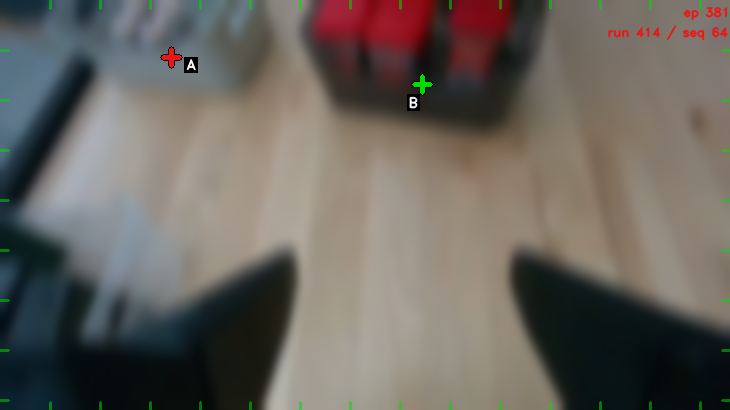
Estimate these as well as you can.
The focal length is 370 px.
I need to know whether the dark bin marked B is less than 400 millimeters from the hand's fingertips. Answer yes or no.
Yes.

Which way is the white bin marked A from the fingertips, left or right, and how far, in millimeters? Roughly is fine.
Left by 205 millimeters.

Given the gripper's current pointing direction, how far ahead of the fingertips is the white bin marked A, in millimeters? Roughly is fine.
Approximately 293 millimeters.

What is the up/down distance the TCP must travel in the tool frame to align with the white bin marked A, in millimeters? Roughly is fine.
Up by 73 millimeters.

